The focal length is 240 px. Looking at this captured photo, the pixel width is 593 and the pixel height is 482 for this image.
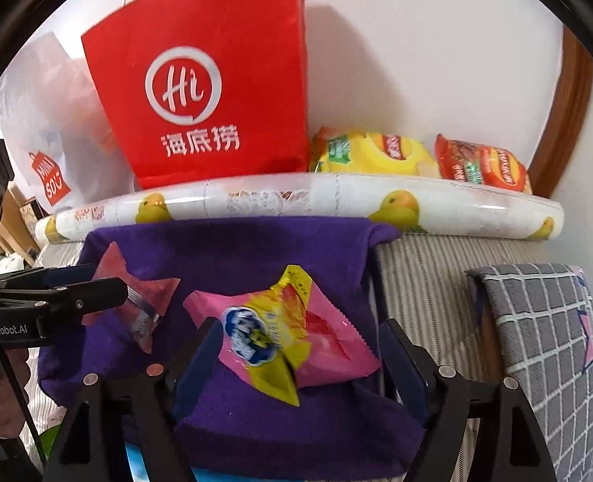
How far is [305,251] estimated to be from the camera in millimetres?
212

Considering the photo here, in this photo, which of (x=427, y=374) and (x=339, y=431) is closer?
(x=427, y=374)

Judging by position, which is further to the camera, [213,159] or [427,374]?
[213,159]

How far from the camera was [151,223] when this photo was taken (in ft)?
0.742

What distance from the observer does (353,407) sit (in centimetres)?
13.4

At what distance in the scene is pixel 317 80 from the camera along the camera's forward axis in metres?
0.273

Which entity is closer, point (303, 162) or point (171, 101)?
point (171, 101)

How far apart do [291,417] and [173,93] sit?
0.952ft

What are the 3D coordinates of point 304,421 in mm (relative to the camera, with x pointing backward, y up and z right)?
(-133, -122, 5)

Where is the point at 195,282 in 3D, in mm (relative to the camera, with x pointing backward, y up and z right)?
(-215, -38, -96)

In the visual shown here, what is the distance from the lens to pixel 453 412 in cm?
4.6

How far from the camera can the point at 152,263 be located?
22.8 cm

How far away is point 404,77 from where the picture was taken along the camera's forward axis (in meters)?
0.254

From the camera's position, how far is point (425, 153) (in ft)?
0.909

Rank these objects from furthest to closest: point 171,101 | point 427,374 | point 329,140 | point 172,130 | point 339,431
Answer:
1. point 329,140
2. point 172,130
3. point 171,101
4. point 339,431
5. point 427,374

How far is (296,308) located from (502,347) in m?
0.174

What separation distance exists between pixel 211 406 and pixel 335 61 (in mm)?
387

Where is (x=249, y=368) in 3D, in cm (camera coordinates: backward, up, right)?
(-12.7, -7.4, -2.8)

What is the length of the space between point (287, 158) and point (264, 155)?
0.076 ft

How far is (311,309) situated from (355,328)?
34 millimetres

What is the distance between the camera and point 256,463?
114mm

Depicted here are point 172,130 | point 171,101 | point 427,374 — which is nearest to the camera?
point 427,374

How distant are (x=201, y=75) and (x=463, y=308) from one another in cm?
32.4
